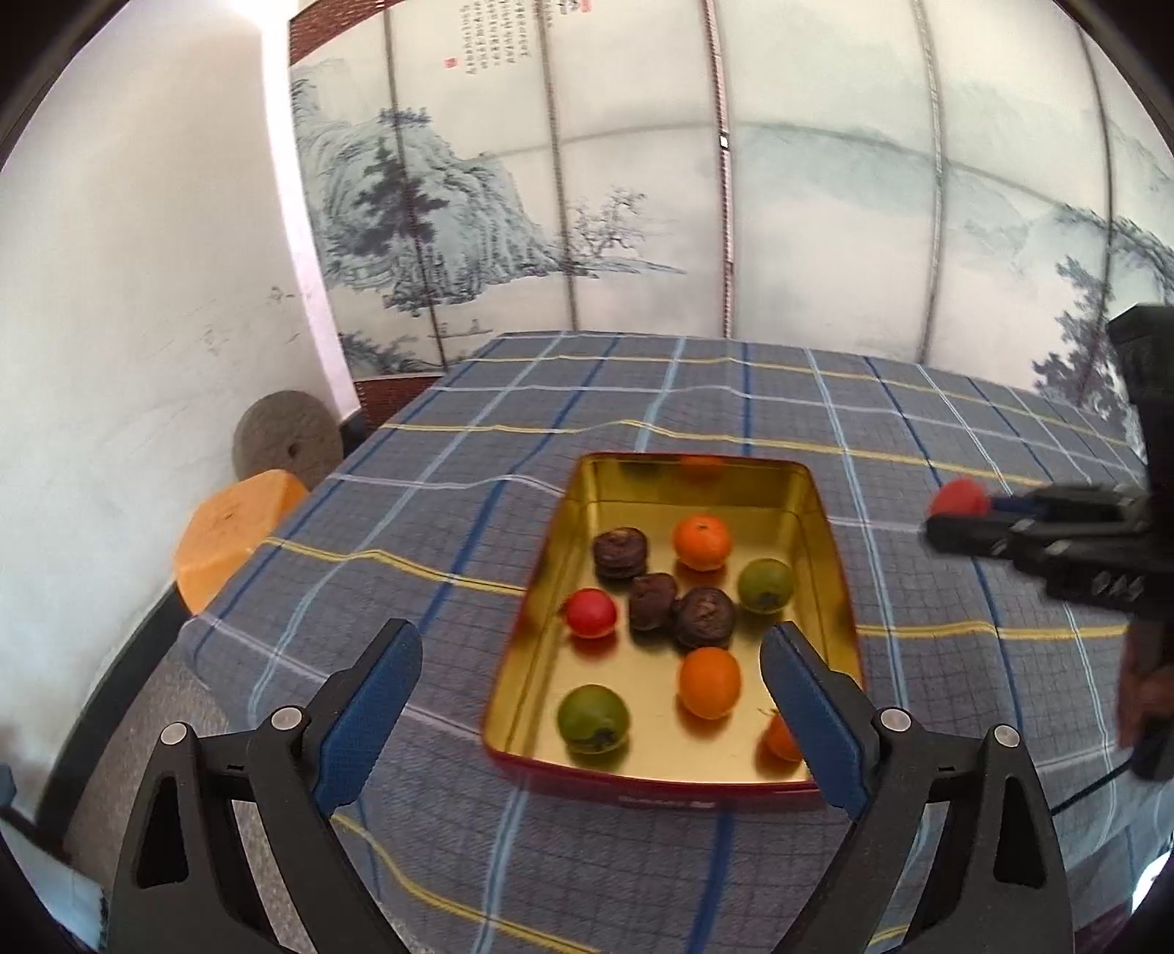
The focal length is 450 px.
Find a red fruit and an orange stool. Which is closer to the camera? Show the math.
Red fruit: at (588, 610), depth ≈ 25.6 cm
Orange stool: at (230, 525), depth ≈ 68.2 cm
Depths: 25.6 < 68.2
Answer: red fruit
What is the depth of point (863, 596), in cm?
26.8
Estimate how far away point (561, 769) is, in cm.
16.3
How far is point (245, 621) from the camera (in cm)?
28.9
